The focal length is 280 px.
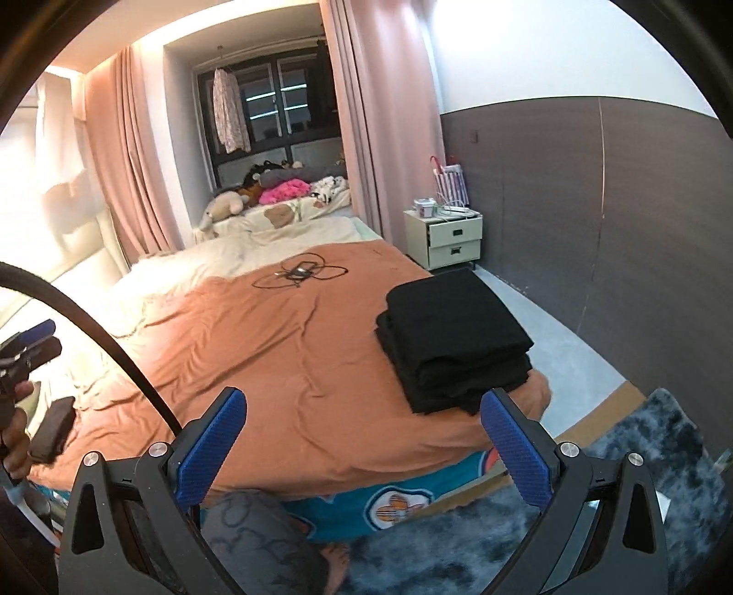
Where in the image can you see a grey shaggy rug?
(675, 465)

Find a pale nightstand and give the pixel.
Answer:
(451, 240)

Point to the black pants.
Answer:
(451,339)

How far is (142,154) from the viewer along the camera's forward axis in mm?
1096
